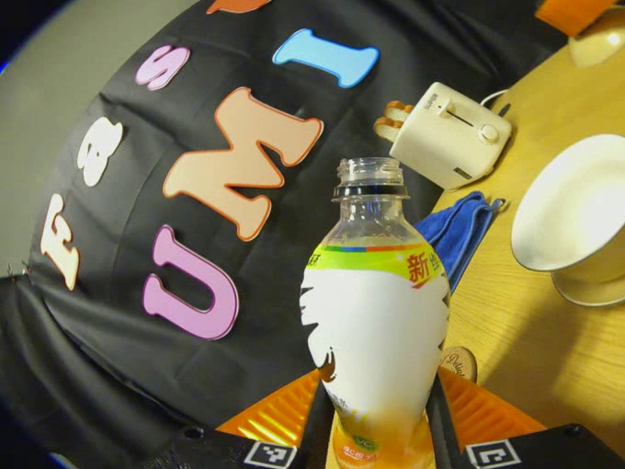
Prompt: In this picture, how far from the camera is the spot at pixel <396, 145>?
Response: 47.1 cm

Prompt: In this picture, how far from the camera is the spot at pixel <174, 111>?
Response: 73.0 cm

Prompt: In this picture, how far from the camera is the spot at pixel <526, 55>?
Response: 61.3 cm

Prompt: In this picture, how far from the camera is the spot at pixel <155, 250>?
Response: 68.8 cm

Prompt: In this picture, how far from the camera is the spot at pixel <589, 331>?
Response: 9.4 cm

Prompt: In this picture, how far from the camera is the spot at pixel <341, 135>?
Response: 69.3 cm

